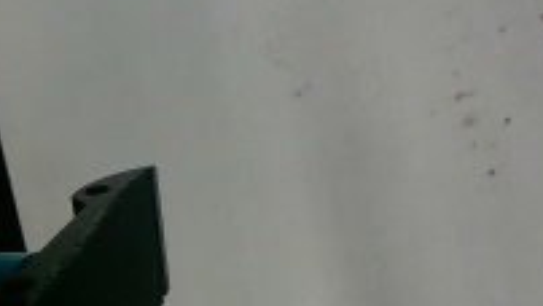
Is the spot at x=138, y=216 further away from the camera than the spot at x=447, y=162? Format: JSON
Answer:
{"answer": false}
How far off is the spot at x=162, y=191 from the spot at x=307, y=165? Give it in millimeters. Format: JSON
Answer:
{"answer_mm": 59}
Quick one: depth of the spot at x=297, y=46? Give it in millimeters. Format: JSON
Answer:
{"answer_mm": 235}
